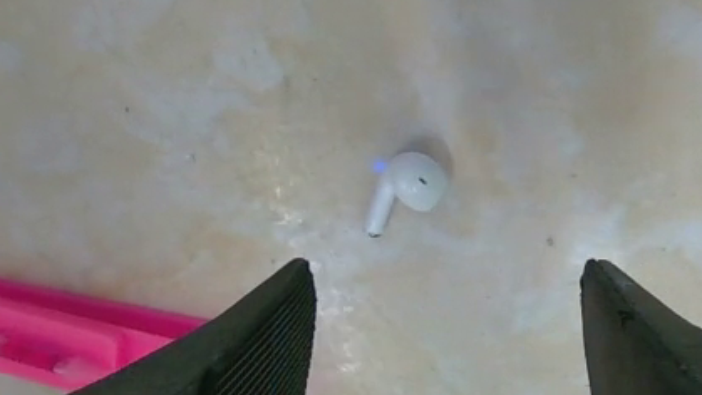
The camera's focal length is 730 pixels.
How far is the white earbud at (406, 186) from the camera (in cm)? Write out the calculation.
Real span ≈ 2.5 cm
Edge pixels: (370, 205), (442, 168)
Apparent span = √((442 - 370)² + (205 - 168)²) = 81 px
Distance from the camera = focal length × real span / apparent span = 730 × 2.5 / 81 = 22.5 cm
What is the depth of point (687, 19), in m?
0.199
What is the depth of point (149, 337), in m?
0.231
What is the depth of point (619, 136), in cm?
21.0
